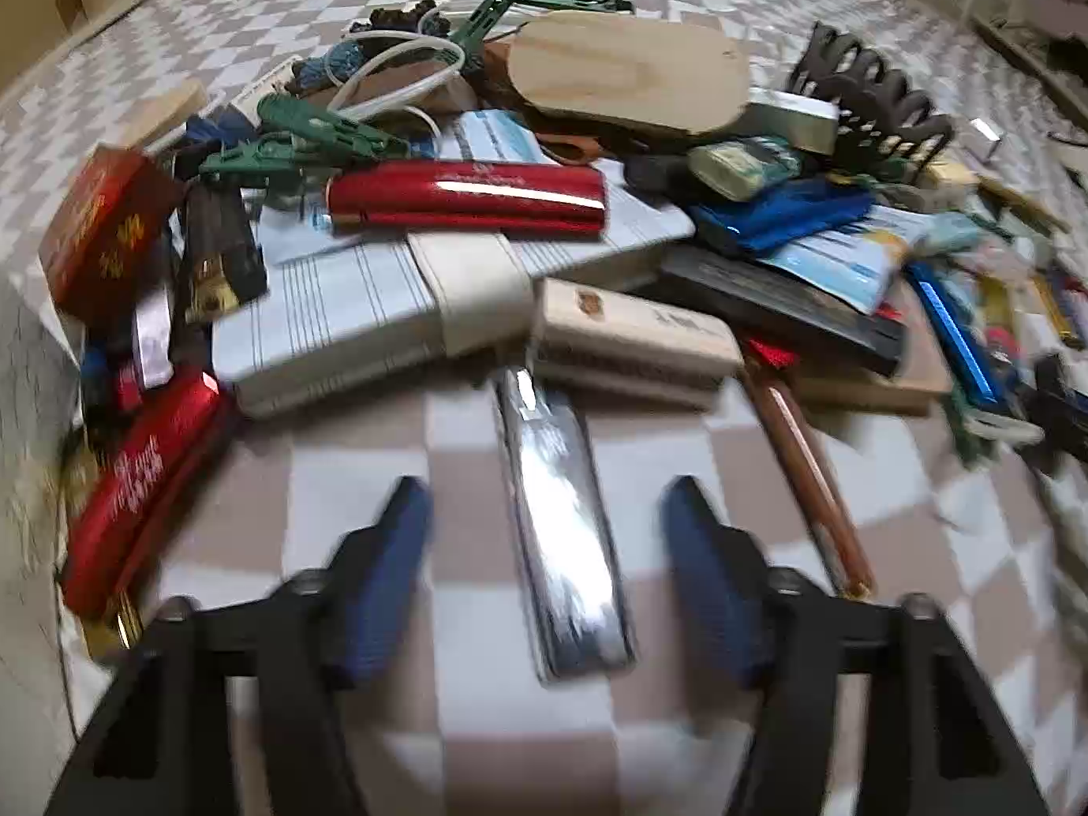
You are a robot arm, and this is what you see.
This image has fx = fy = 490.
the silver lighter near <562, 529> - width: 2.1 centimetres
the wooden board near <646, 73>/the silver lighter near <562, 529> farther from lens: the wooden board
